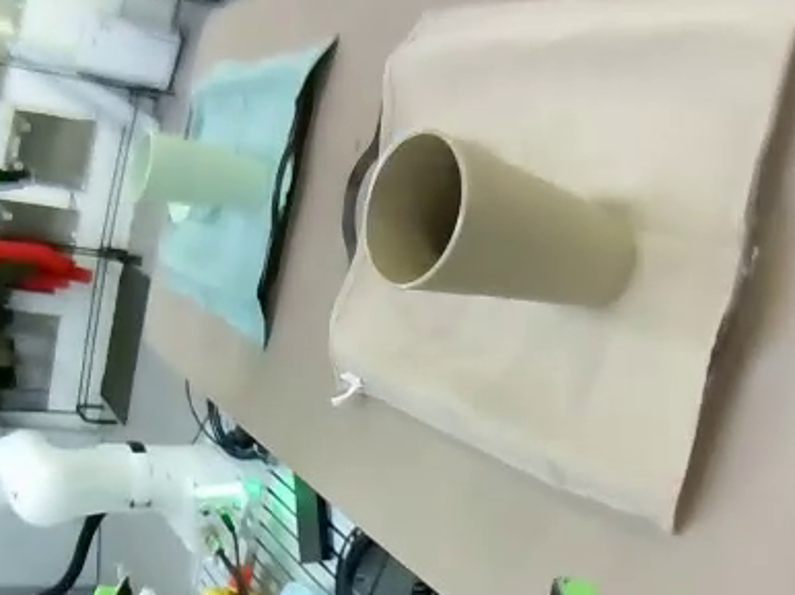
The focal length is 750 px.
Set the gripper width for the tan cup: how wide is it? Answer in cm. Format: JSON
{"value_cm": 7.4}
